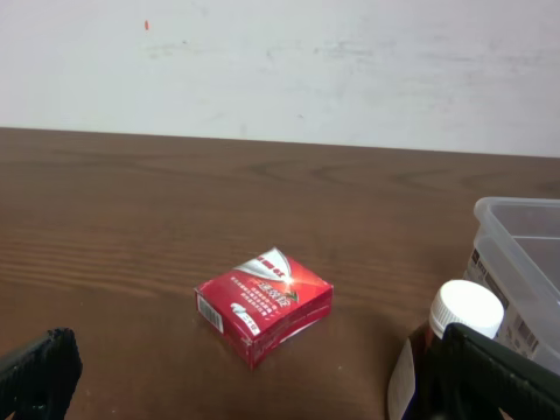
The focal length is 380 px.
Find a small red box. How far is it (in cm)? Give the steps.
Location: (261, 302)
Edge pixels: (241, 264), (291, 335)
Span in the image = √((291 - 241)² + (335 - 264)²) = 87 px
Real span ≈ 6.7 cm
Depth = focal length × real span / span in the image = 380 × 6.7 / 87 = 29.3 cm
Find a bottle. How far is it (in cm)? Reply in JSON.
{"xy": [466, 303], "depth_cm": 18.3}
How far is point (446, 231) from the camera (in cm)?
42.2
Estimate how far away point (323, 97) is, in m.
0.589
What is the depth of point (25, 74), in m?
0.619
